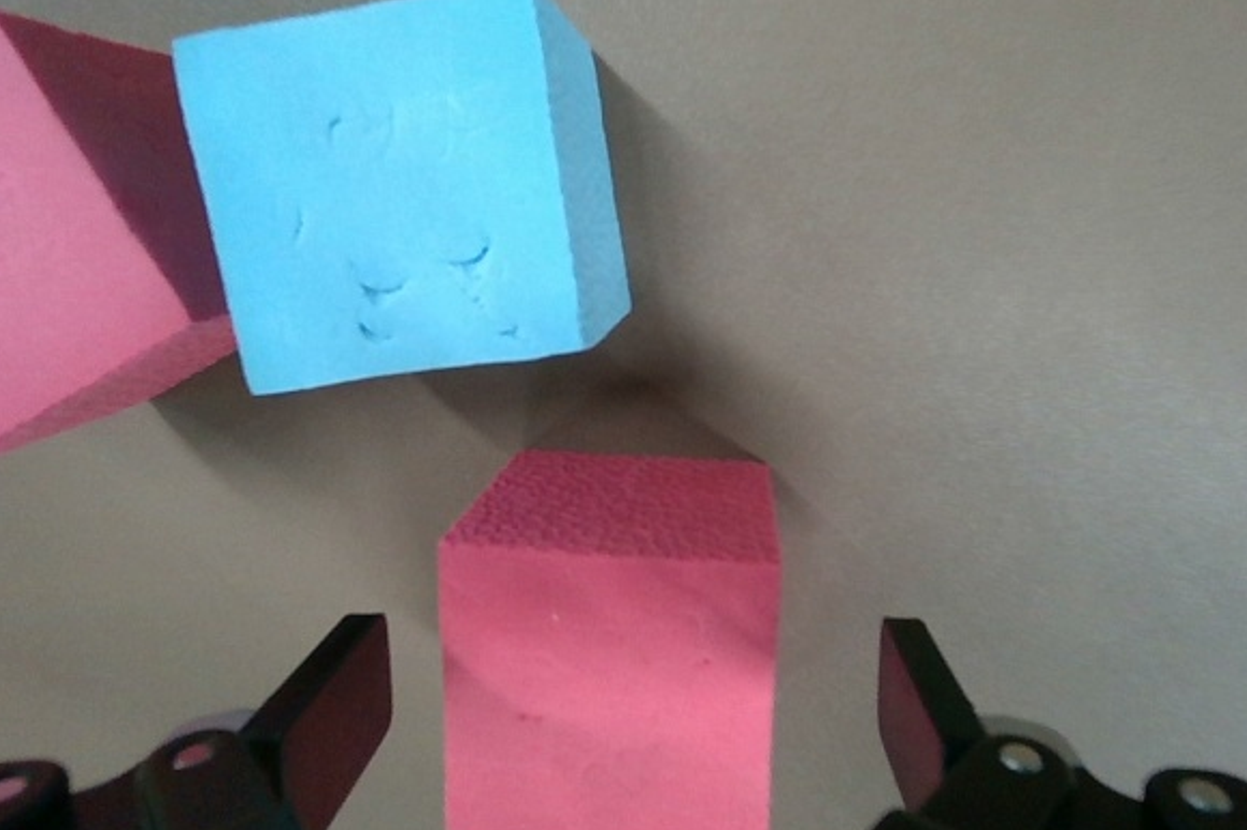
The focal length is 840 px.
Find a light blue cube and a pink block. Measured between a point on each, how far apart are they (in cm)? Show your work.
Light blue cube: pixel (405, 173), depth ≈ 13.5 cm
Pink block: pixel (609, 581), depth ≈ 14.2 cm
Gap across the image ≈ 7.6 cm
Depth gap = 14.2 − 13.5 = 0.7 cm
Straight-line distance = √(gap across the image² + depth gap²) = √(7.6² + 0.7²) = 7.6 cm
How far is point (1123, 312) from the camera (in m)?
0.19
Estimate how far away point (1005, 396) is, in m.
0.20
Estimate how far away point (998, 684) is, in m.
0.21
